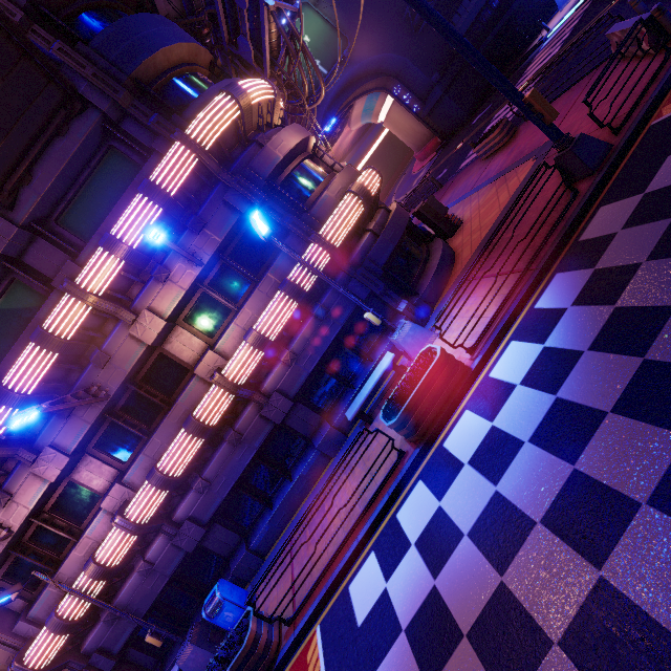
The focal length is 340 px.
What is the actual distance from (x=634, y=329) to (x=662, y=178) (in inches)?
145

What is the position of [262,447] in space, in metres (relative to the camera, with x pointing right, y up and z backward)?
(-2.55, -3.90, -11.73)

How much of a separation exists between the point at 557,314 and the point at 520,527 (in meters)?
4.13

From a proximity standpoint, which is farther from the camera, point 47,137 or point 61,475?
point 61,475

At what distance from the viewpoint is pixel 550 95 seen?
50.9ft

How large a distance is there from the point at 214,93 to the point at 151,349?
830 centimetres

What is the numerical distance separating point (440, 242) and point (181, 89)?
10.5 m

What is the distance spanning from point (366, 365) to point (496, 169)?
11154mm

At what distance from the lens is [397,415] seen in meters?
7.58

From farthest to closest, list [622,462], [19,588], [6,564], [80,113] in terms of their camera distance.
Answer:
[6,564] → [80,113] → [19,588] → [622,462]

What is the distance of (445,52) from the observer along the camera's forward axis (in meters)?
33.2

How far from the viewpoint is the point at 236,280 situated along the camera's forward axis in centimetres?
1138

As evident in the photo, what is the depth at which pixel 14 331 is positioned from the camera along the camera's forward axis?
34.2 feet

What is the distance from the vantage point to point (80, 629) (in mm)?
10406

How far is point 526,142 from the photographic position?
13.9 m

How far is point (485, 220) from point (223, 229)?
9.40 meters

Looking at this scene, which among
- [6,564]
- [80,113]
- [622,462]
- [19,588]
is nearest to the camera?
[622,462]

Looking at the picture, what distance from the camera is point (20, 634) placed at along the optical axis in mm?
10258

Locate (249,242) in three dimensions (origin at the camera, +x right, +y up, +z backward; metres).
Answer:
(-2.93, 3.14, -11.36)

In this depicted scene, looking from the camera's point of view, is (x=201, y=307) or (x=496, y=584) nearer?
(x=496, y=584)

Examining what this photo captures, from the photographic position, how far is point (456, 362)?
25.8 ft

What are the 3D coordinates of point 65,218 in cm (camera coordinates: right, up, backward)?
(-839, 363, -1042)
